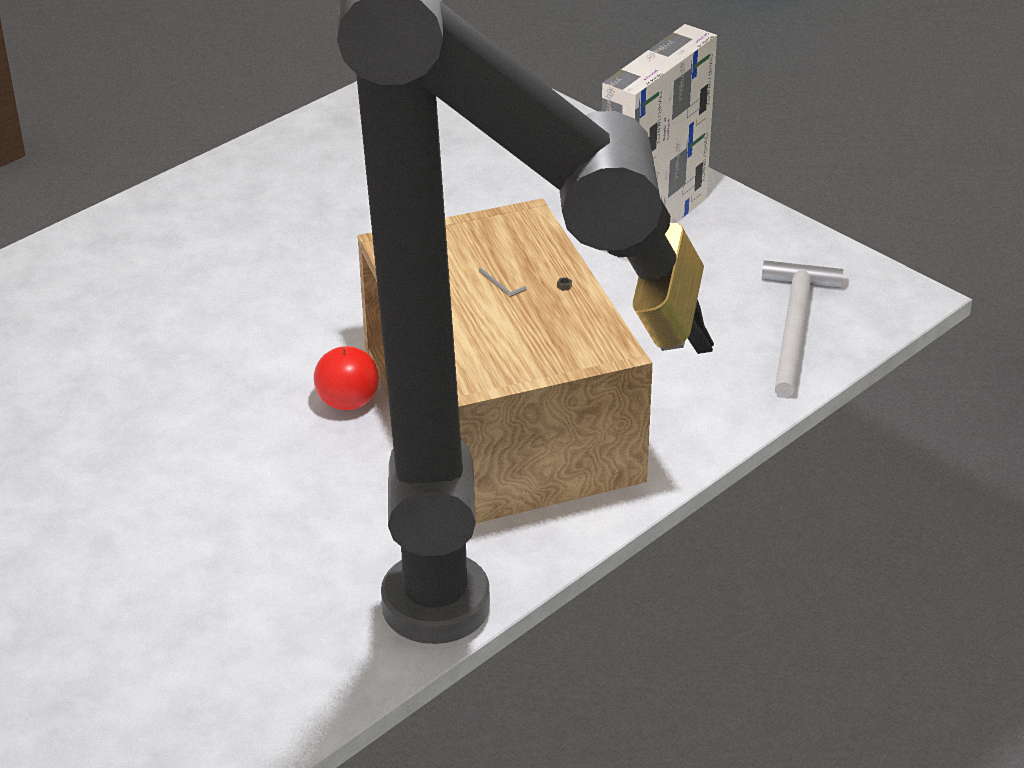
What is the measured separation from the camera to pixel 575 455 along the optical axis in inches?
94.00

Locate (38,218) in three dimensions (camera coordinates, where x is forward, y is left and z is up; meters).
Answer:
(4.352, 1.030, 0.360)

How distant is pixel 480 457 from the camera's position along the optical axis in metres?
2.337

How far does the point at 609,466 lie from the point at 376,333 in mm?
403

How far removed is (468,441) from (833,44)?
2899 millimetres

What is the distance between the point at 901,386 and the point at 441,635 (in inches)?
73.45

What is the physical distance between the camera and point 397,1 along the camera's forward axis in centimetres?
175.4

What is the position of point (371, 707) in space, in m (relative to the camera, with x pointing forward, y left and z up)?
(2.169, 0.152, -0.351)

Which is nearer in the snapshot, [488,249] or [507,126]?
[507,126]

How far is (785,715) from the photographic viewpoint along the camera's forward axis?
3.214m

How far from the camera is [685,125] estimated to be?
9.207 feet

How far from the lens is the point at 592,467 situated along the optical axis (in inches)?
94.85

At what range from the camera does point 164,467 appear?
248.2 cm

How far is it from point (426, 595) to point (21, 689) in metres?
0.455

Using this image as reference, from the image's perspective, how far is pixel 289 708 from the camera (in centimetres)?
216.8

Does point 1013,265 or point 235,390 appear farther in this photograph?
point 1013,265

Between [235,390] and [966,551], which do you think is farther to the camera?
[966,551]
